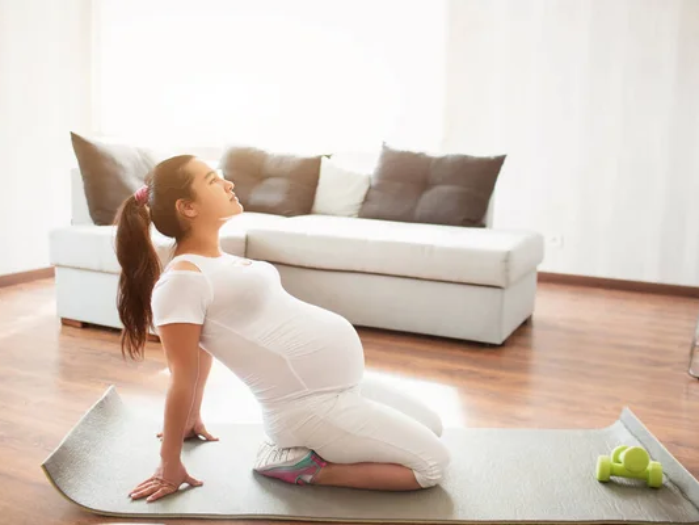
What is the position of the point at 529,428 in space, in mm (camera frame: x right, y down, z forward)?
(554, 511, 2351)

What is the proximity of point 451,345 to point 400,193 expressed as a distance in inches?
38.9

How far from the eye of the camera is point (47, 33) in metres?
4.76

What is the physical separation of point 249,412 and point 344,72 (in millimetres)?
3186

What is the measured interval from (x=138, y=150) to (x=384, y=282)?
1.44 meters

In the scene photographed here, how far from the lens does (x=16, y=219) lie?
4.53 metres

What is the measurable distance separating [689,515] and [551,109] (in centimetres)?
348

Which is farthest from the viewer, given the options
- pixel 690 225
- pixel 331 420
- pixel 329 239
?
pixel 690 225

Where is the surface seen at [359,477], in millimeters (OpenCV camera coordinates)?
(25, 518, 1849)

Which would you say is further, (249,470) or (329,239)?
(329,239)

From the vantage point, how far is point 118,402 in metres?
2.39

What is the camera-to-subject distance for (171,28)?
5448 mm

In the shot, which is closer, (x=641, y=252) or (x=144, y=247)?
(x=144, y=247)

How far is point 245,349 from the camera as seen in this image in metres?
1.81

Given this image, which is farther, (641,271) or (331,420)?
(641,271)

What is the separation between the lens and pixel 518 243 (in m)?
3.35

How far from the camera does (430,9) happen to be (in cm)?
494

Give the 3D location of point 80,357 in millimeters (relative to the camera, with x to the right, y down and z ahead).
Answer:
(-1061, 375, 3034)

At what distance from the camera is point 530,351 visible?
3.26 meters

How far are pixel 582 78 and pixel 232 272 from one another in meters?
3.61

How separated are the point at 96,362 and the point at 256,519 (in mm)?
1451

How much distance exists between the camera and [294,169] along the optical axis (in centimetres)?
419

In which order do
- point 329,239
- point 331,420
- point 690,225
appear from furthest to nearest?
point 690,225, point 329,239, point 331,420
